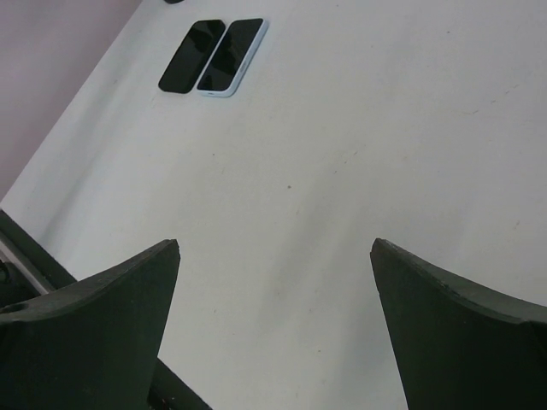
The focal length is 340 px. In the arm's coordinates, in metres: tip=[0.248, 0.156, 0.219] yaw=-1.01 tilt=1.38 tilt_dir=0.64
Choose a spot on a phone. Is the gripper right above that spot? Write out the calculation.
Phone: at (220, 79)
Where the gripper would land: (362, 315)
Error right in the picture ≈ -0.168 m
Error up in the picture ≈ 0.356 m
Picture right, in the arm's axes = (cos(yaw), sin(yaw)) = (cos(-1.01), sin(-1.01)) = (0.532, -0.847)
Picture up, in the arm's axes = (-sin(yaw), cos(yaw)) = (0.847, 0.532)
Move = error right × picture right + error up × picture up = -0.168 × (0.532, -0.847) + 0.356 × (0.847, 0.532) = (0.212, 0.332) m
Goal = tip + move = (0.248, 0.156) + (0.212, 0.332) = (0.460, 0.488) m
Length of the move = √(0.212² + 0.332²) = 0.394 m
Lined up (within 0.02 m)? 0.394 ≥ 0.02, so no
